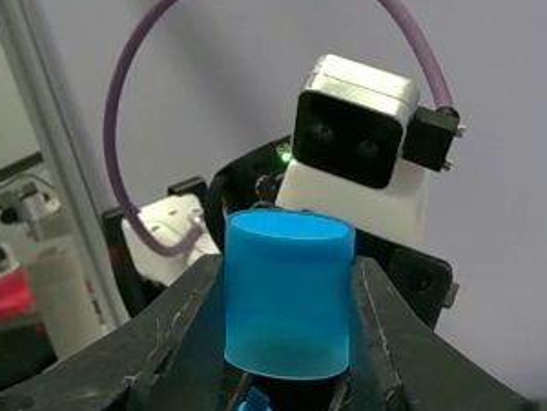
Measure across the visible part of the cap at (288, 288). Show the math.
Real size ≈ 3.1 cm
Opposite edges: (286, 379), (290, 212)
Apparent size = sqrt((290 - 286)^2 + (379 - 212)^2) = 167 px
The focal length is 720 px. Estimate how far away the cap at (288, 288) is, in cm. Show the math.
Distance = focal length * real size / apparent size = 720 * 3.1 / 167 = 13.4 cm
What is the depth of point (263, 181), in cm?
33.8
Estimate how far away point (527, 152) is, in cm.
71.8
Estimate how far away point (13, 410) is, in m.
0.070
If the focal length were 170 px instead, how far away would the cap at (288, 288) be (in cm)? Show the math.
Distance = focal length * real size / apparent size = 170 * 3.1 / 167 = 3.2 cm
